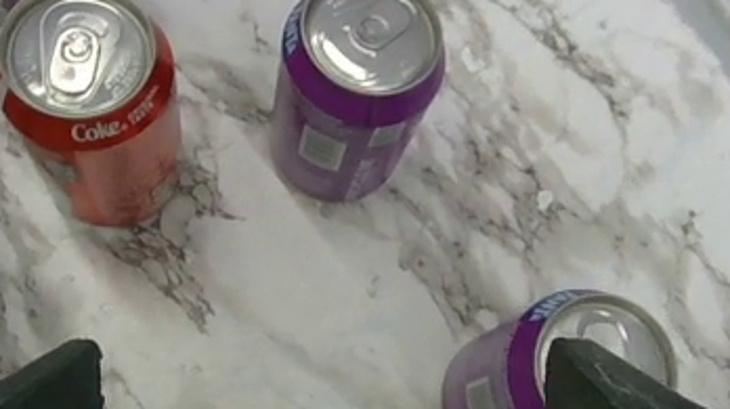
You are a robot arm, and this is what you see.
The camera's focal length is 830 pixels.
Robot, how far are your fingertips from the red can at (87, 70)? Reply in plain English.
From the fingertips, the distance to the red can at (87, 70) comes to 18.4cm.

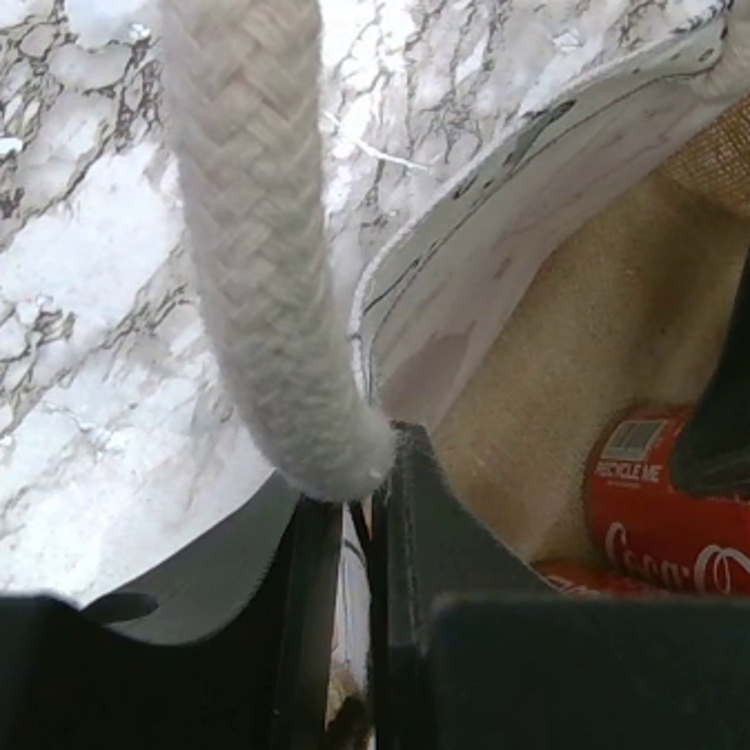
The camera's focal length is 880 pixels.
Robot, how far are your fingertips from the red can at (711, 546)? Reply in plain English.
From the fingertips, the distance to the red can at (711, 546) comes to 10.7cm.

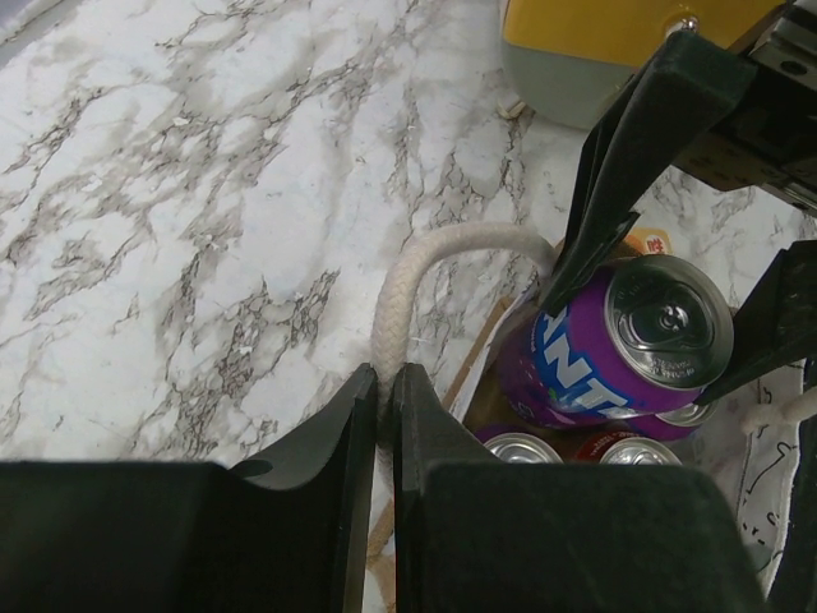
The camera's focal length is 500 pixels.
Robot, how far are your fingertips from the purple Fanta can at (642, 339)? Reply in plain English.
From the fingertips, the distance to the purple Fanta can at (642, 339) comes to 10.1cm.

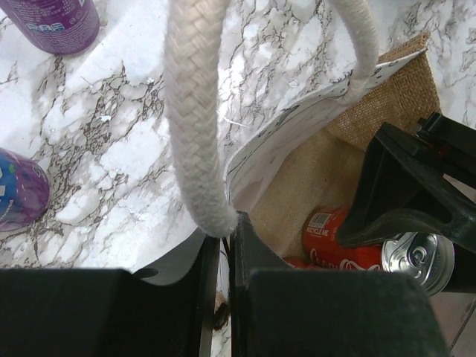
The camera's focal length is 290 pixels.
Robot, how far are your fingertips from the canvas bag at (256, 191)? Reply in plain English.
From the fingertips, the distance to the canvas bag at (256, 191) comes to 12.0cm.

